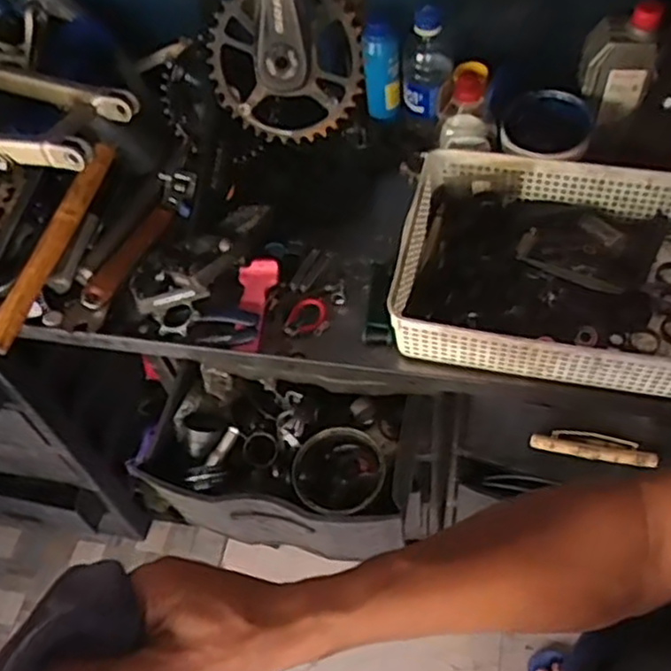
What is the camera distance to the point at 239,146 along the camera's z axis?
0.851m

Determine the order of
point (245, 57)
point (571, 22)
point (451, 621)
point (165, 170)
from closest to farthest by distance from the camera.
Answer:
point (451, 621)
point (245, 57)
point (571, 22)
point (165, 170)

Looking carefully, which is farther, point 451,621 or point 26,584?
point 26,584

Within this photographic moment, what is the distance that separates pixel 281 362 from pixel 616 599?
435 millimetres

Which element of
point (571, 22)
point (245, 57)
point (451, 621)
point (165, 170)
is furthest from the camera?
point (165, 170)

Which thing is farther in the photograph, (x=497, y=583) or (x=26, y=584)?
(x=26, y=584)

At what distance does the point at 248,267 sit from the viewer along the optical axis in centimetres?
82.1

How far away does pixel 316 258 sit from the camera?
0.828 meters

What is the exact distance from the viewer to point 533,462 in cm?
87.7

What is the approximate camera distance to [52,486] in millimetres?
1342

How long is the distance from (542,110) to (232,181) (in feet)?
1.240

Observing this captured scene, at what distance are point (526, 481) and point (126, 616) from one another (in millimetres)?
629

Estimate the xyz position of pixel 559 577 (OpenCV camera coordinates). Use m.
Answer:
(0.130, 0.141, 0.396)

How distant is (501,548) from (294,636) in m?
0.127

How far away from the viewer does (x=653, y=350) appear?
715 mm

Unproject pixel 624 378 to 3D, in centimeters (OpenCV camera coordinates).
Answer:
(28.2, 4.2, 66.5)

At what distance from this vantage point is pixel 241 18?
622 millimetres

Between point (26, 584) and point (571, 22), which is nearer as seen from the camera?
point (571, 22)

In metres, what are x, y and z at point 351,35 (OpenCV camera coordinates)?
(0.015, -0.258, 0.611)

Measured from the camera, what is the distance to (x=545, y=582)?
0.396 metres

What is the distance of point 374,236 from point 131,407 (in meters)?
0.766

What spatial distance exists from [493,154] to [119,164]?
1.511 feet

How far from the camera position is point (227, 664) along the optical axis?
352 mm
